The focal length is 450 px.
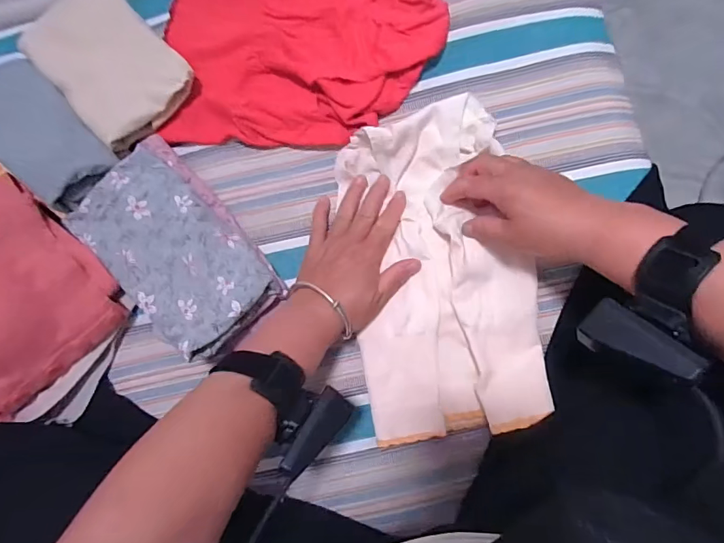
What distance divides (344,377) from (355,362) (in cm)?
1.8

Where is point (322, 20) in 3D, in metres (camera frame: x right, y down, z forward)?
(-0.042, -0.268, 0.478)

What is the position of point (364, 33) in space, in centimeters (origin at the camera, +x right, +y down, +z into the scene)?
(0.3, -24.7, 46.4)

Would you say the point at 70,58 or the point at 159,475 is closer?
the point at 159,475

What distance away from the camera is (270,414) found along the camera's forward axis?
12.32 inches

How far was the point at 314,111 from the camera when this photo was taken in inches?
17.95

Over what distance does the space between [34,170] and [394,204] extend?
1.126ft

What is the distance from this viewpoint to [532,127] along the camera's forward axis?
0.457m

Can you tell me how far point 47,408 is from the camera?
43.2 cm

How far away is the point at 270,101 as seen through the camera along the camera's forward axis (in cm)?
46.3

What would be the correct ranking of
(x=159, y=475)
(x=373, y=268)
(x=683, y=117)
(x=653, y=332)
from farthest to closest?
(x=683, y=117)
(x=373, y=268)
(x=653, y=332)
(x=159, y=475)

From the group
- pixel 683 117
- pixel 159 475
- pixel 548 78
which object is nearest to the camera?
pixel 159 475

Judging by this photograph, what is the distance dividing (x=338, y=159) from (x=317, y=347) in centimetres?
19.9

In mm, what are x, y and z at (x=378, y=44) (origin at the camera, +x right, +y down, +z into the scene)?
(17, -232, 456)

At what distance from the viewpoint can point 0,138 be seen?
0.437 metres

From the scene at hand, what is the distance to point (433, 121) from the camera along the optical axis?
0.425m

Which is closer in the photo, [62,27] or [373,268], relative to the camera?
[373,268]

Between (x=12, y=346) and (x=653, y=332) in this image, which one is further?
(x=12, y=346)

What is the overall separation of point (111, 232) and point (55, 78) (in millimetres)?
190

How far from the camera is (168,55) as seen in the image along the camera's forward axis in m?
0.468

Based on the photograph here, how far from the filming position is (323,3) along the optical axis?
0.482 meters

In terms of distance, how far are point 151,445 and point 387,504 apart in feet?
0.838

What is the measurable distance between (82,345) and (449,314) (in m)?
0.350
